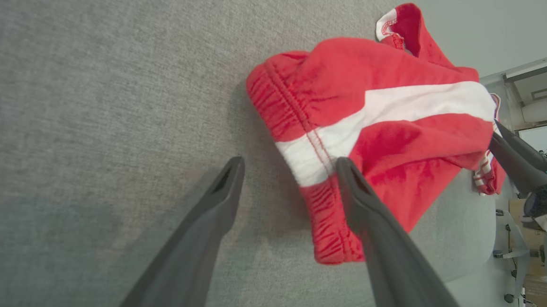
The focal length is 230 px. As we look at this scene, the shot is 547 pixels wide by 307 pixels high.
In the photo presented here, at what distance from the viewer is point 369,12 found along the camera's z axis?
214 millimetres

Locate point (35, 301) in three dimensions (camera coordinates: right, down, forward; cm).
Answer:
(-9.0, 5.6, 8.4)

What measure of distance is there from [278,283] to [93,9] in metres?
0.168

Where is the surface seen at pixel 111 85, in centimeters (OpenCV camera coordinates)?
(-6.8, -2.9, 9.7)

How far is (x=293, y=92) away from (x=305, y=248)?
0.106 meters

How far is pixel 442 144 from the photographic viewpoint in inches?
5.64

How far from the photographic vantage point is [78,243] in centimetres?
9.2

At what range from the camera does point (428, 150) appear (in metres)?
0.138

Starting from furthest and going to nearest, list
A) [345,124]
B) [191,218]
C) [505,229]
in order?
[505,229], [345,124], [191,218]

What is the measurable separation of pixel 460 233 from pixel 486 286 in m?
1.684

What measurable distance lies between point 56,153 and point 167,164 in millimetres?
40

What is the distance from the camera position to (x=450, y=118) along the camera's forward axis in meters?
0.167

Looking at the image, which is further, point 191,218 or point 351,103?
point 351,103

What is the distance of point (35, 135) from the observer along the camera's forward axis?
8.4cm

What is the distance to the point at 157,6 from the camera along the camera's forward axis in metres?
0.108

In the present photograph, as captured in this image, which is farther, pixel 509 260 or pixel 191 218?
pixel 509 260

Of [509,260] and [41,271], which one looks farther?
[509,260]

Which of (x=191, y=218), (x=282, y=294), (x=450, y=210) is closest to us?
(x=191, y=218)

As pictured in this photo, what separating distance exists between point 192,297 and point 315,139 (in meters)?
0.071

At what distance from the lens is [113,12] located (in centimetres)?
9.8

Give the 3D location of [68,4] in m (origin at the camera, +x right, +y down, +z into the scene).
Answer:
(-0.082, -0.059, 0.090)

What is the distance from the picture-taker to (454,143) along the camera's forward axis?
0.488ft

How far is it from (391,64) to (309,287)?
0.530ft
